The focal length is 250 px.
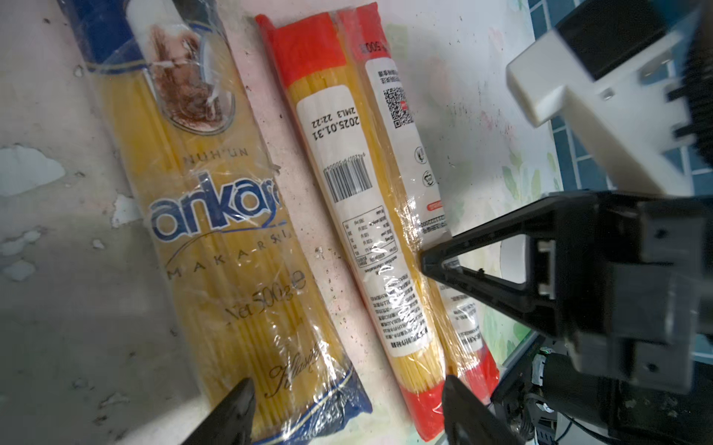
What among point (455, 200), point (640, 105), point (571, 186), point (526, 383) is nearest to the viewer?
point (640, 105)

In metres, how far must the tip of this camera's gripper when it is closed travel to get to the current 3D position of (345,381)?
0.040

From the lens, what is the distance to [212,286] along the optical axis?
0.346 feet

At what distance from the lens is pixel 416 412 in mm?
175

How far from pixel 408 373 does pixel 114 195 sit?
188 mm

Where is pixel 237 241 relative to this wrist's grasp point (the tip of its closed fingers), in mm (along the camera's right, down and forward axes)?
(-49, -49, 14)

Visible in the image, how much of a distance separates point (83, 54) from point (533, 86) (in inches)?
7.20

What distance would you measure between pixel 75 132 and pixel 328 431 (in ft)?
0.568

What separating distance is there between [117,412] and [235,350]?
0.060 meters

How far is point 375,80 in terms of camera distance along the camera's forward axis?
15.2 centimetres

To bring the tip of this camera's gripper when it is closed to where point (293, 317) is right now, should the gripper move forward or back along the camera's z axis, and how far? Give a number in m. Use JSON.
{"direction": "forward", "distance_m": 0.022}

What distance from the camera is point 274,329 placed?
11.2 cm

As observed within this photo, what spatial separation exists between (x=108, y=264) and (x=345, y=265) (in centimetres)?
12.5

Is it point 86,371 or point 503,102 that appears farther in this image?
point 503,102

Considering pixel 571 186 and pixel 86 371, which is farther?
pixel 571 186

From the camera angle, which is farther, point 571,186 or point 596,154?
point 571,186

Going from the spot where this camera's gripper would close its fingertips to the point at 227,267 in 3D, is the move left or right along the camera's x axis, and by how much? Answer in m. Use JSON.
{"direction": "left", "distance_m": 0.052}

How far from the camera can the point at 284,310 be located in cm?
11.6

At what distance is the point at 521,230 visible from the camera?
0.429 feet

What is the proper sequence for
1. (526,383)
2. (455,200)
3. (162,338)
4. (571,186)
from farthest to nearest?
(571,186), (526,383), (455,200), (162,338)

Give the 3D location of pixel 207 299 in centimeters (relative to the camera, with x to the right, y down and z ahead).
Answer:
(-5.9, 2.4, 10.5)

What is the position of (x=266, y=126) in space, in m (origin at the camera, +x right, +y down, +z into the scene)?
(-0.051, -0.065, 0.155)

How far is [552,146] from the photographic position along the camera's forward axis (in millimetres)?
430

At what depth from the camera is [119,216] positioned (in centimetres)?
11.5

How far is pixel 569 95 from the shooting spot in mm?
104

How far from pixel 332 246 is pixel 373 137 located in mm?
72

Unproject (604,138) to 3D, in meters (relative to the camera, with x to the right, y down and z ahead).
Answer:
(0.106, -0.039, 0.103)
